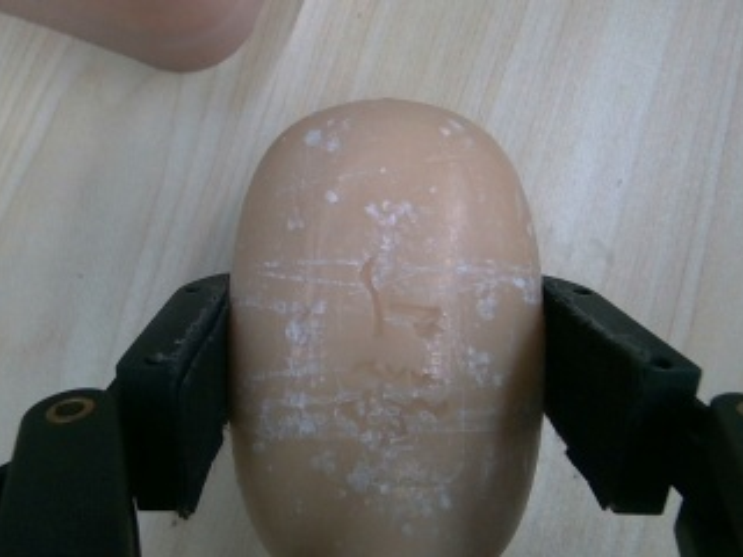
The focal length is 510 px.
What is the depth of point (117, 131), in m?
0.138
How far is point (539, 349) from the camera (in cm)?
8.5
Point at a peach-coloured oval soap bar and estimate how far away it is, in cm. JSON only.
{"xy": [386, 284], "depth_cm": 7.5}
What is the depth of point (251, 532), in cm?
13.1
